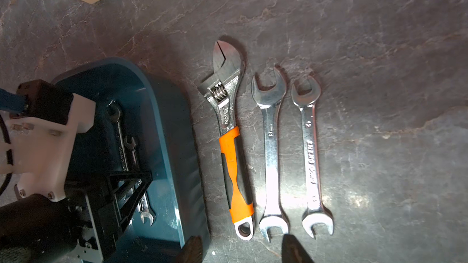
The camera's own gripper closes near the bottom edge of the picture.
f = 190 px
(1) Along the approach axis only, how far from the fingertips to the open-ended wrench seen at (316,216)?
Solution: Approximately 7.7cm.
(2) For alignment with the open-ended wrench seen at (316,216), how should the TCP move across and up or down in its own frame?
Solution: 7.7cm to the right, 6.1cm down.
